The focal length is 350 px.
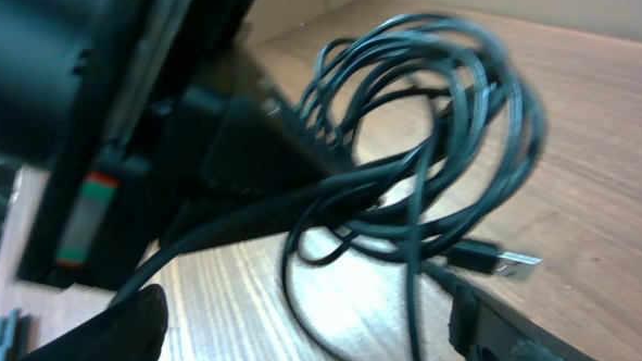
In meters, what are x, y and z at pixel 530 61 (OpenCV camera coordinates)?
(0.268, -0.152, 0.450)

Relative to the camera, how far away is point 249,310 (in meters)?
0.297

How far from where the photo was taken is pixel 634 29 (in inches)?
16.56

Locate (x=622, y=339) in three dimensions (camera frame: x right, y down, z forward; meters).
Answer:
(0.184, 0.097, 0.219)

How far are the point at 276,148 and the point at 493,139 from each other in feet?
1.111

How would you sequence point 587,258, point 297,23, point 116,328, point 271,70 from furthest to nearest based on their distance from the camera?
point 297,23
point 271,70
point 587,258
point 116,328

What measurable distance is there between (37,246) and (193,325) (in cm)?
24.4

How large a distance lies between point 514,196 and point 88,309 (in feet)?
1.365

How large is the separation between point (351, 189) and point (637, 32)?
513mm

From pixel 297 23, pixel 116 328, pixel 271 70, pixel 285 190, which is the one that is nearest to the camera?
pixel 116 328

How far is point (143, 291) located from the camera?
84mm

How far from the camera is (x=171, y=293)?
33.0 centimetres

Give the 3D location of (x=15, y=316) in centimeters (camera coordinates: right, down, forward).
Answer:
(-29.9, 13.3, 33.8)

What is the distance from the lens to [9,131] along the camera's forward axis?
2.91 inches

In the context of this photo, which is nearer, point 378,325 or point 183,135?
point 183,135

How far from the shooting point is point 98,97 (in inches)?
2.80

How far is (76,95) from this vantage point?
70 mm

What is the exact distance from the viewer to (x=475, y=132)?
99 millimetres

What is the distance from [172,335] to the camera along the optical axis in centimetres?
29.8

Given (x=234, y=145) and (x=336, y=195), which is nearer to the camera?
(x=234, y=145)

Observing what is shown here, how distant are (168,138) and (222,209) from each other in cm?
2.6

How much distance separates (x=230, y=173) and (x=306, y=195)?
0.086ft

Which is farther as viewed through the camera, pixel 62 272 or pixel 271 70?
pixel 271 70
